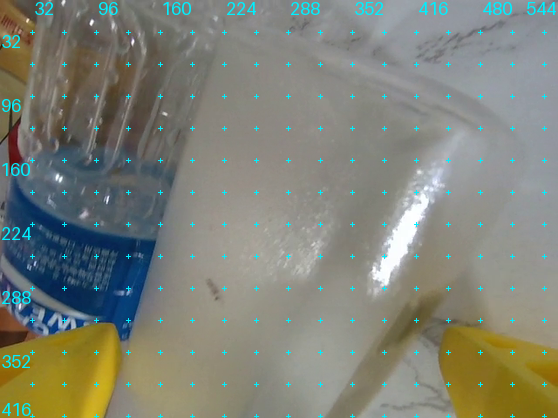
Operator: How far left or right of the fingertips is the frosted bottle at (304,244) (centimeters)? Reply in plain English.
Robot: Should be 0.7 centimeters to the right.
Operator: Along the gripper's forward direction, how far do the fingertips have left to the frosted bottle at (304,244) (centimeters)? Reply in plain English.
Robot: Around 1.5 centimeters to go.
